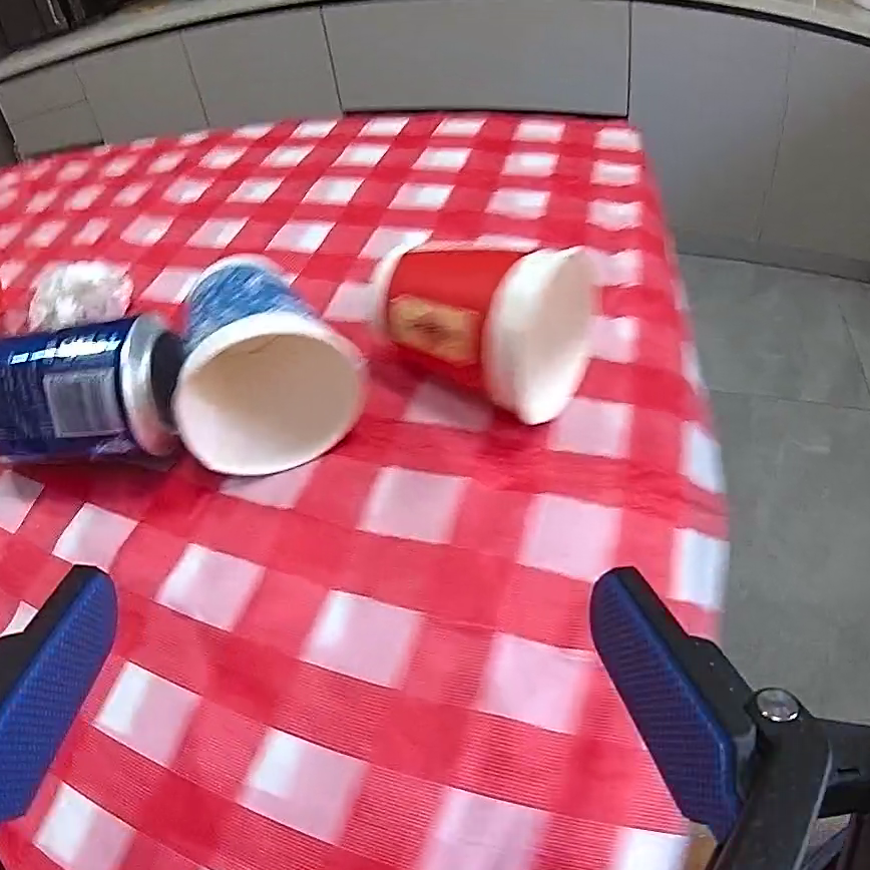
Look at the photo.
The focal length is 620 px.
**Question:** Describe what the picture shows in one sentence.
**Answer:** An open gripper hovers over a table with a red and white checked cloth, on which lie a dark blue can, two tipped paper cups and a crumpled whitish item, with grey cabinets behind.

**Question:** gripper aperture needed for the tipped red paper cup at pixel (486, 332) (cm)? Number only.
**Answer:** 5.9

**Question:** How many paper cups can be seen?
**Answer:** Two paper cups

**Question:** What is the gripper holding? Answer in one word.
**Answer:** Nothing

